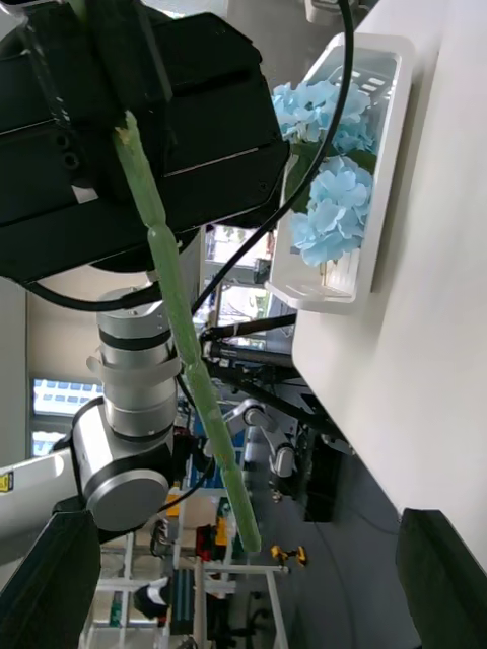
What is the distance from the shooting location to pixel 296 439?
8.703 ft

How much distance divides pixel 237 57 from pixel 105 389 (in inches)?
11.83

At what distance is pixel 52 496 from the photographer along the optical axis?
37.4cm

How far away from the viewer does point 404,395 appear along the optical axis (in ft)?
1.588

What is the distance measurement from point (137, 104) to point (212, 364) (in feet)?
3.774

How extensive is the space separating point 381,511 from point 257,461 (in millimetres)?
2688

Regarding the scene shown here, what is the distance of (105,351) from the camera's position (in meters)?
0.348

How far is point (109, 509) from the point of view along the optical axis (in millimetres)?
363

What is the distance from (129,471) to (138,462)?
0.040ft

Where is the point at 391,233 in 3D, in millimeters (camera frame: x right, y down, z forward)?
(216, -130, 562)

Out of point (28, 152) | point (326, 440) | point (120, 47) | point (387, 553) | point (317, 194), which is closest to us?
point (120, 47)

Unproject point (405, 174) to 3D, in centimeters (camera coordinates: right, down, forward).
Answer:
(22.8, -20.6, 54.0)

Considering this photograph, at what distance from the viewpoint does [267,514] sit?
3.863 meters

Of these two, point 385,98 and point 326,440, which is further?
point 326,440

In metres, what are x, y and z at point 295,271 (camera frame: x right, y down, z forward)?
(0.117, -0.111, 0.811)

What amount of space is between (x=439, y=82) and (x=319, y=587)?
2748mm

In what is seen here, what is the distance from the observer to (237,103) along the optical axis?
144 millimetres

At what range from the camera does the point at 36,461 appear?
1.314 feet

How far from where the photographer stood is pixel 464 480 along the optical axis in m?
0.367

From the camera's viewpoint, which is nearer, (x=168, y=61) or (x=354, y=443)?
(x=168, y=61)

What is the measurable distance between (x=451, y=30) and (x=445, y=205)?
0.706 ft

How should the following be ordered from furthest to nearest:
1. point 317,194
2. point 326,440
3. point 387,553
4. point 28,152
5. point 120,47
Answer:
point 326,440
point 387,553
point 317,194
point 28,152
point 120,47
